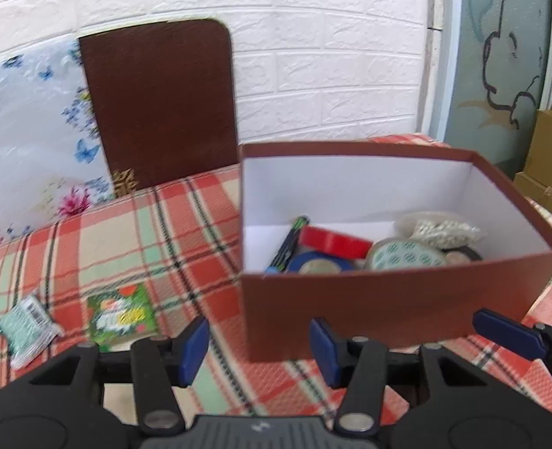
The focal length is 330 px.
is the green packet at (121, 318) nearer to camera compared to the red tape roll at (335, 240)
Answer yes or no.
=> Yes
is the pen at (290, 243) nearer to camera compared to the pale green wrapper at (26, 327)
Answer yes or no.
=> No
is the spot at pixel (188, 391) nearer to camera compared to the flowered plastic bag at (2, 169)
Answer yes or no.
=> Yes
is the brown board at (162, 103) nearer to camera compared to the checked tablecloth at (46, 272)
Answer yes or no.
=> No
